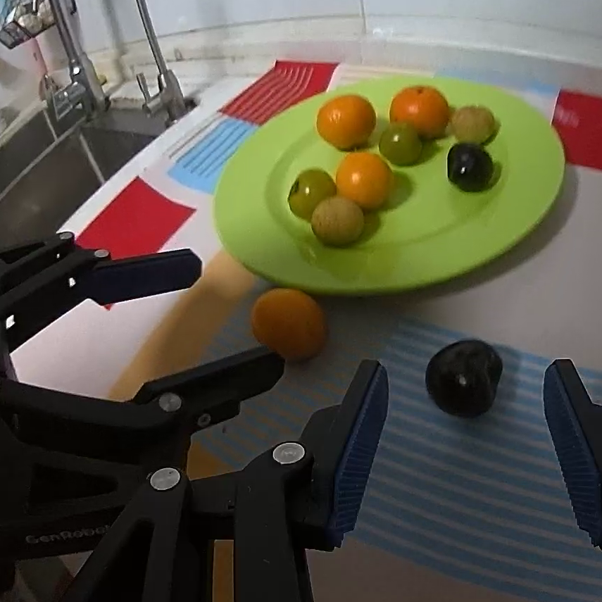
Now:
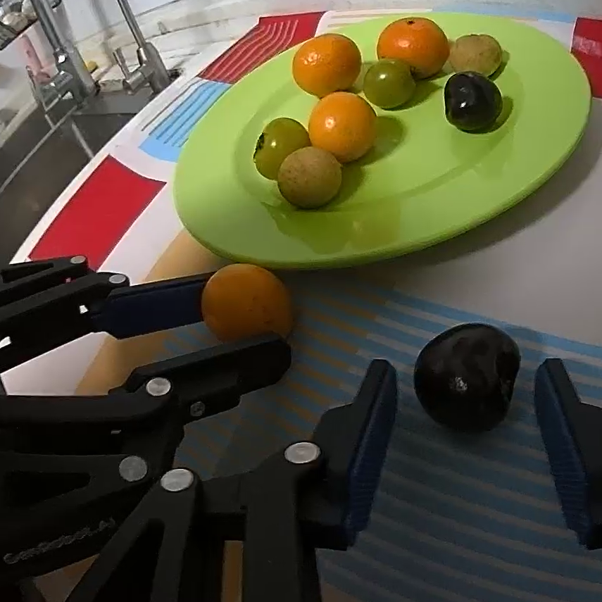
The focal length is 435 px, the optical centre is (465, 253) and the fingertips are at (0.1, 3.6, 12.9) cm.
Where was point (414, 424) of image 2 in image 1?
[420, 414]
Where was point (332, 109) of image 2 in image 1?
[357, 166]
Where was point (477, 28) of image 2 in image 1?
[475, 98]
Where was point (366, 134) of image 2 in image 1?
[384, 188]
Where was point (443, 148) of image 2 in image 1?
[444, 202]
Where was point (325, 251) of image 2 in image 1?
[347, 281]
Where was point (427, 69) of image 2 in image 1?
[432, 132]
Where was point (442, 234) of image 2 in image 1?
[444, 274]
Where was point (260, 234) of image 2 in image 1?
[292, 264]
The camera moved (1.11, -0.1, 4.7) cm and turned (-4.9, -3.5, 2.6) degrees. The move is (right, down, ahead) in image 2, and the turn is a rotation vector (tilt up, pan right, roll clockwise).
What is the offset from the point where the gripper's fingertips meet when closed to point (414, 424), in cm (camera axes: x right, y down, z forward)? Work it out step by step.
Same point in image 1: (420, 414)
Lens distortion: small
With the camera's turn undone = (420, 414) rotated by (4.9, 3.5, -2.6) degrees = (454, 374)
Parallax in y = 374 - 424 = -50 px
Pixels from centre = 374 - 253 = 121 px
Depth = (focal length · move down - pixels from centre · move ahead) / parallax = (435 · (-0.1) - 121 · 4.7) / (-50) = (-43.5 - 568.7) / (-50) = -612.2 / (-50) = 12.2 cm
Right of the camera ≈ -1.5 cm
Down from the camera ≈ 5.1 cm
Offset = (right, down, depth) - fingertips = (-1.5, 5.1, 12.2) - (0.1, 3.6, 12.9) = (-1.6, 1.5, -0.7) cm
Would closing now pinch that exact spot? maybe
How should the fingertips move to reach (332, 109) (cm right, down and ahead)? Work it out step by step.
Same point in image 1: (357, 166)
Lens distortion: too large to triangulate
Estimated depth ≈ 17.5 cm
Right of the camera ≈ -5.8 cm
Down from the camera ≈ -6.2 cm
Offset = (right, down, depth) - fingertips = (-5.8, -6.2, 17.5) - (0.1, 3.6, 12.9) = (-5.9, -9.8, 4.6) cm
Would closing now pinch that exact spot? no
